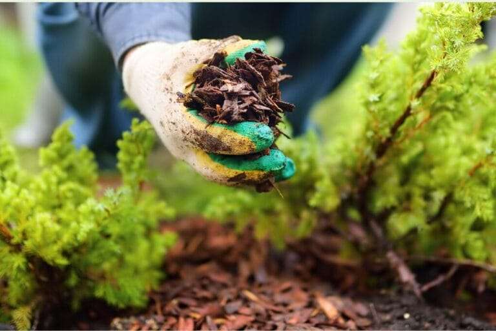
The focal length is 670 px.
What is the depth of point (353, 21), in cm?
101.3
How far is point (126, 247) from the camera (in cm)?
69.4
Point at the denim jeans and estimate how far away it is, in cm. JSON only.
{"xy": [292, 23], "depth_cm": 101.6}
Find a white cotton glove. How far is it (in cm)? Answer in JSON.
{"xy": [186, 124], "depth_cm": 57.2}
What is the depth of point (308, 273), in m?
0.786
